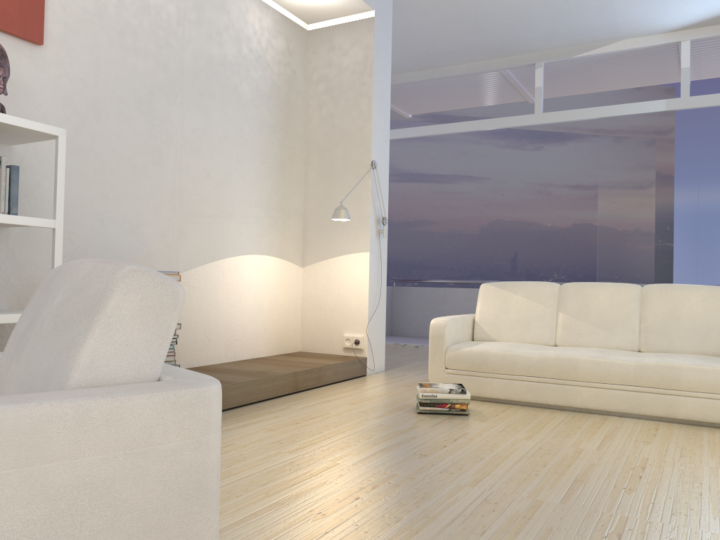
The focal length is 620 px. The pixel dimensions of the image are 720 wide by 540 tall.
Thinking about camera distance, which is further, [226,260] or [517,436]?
[226,260]

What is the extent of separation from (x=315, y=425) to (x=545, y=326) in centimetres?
210

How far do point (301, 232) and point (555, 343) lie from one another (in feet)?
8.11

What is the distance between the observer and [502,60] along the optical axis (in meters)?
7.59

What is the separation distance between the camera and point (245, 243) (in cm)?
511

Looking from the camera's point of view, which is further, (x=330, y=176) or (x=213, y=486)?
(x=330, y=176)

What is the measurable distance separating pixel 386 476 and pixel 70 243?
2.36m

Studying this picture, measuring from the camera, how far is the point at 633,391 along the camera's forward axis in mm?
3912

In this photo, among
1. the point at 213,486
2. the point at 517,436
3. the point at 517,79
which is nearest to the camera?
the point at 213,486

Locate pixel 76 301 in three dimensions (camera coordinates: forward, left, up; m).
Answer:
(1.47, 0.67, -0.07)

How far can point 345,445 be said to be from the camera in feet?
10.2

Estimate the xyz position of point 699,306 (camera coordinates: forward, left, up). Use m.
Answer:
(4.28, -2.33, -0.25)

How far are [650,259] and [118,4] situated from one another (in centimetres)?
568

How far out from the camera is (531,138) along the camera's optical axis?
12674mm

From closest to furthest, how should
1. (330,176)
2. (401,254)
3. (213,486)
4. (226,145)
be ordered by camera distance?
(213,486)
(226,145)
(330,176)
(401,254)

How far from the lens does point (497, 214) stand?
12.5 m

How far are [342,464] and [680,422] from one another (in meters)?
2.27

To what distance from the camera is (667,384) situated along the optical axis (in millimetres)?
3803

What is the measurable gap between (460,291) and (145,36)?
5.89 meters

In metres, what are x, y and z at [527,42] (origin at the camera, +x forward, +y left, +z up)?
(7.07, -1.90, 2.58)

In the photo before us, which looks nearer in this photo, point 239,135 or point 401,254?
point 239,135

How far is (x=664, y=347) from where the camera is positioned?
14.1 feet

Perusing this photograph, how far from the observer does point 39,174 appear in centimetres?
353
